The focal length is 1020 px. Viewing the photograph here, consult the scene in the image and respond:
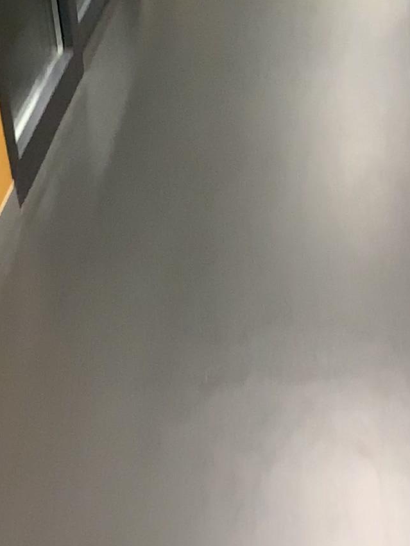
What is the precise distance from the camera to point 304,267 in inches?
81.5

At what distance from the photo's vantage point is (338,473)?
1687mm

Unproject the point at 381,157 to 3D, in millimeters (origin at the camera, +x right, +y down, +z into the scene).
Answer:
(410, -269, 2363)

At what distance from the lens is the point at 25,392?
184 cm

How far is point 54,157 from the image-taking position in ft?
8.12

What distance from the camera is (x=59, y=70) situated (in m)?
2.67

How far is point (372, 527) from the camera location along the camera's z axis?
5.28 ft

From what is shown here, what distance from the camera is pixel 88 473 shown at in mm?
1710

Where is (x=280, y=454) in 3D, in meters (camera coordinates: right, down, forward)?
(0.12, 0.30, 1.72)

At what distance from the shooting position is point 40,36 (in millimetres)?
2385

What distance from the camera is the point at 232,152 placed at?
240 centimetres

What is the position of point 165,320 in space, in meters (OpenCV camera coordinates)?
(-0.08, 0.09, 1.97)
